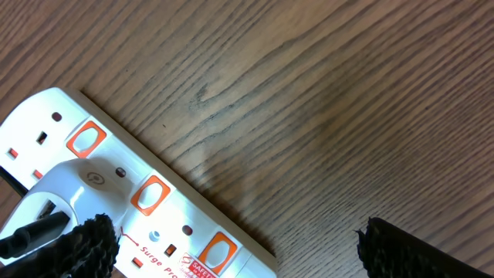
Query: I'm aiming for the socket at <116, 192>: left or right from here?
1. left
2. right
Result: 1
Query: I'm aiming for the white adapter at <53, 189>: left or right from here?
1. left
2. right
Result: 1
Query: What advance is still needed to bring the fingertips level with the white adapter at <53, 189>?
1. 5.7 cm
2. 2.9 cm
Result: 2
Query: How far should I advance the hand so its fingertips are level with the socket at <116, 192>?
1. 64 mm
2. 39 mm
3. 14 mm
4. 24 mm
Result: 2
